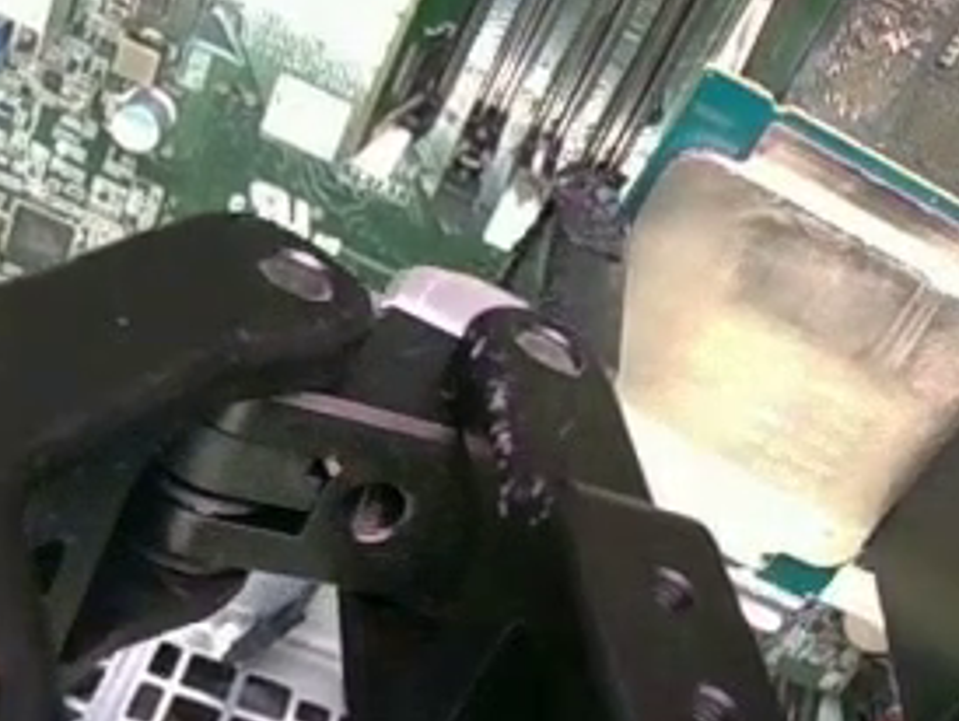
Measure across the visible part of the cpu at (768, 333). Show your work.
Physical size: about 4.0 cm
Edges: (629, 253), (948, 436)
Size in pixels = sqrt((948 - 629)^2 + (436 - 253)^2) = 368 px
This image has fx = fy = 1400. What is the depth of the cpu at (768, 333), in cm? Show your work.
Depth = focal length * physical size / size in pixels = 1400 * 4.0 / 368 = 15.2 cm
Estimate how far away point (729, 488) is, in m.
0.15
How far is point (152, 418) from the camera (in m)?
0.09
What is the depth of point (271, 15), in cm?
22.6
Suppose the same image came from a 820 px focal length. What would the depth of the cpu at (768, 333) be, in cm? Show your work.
Depth = focal length * physical size / size in pixels = 820 * 4.0 / 368 = 8.9 cm
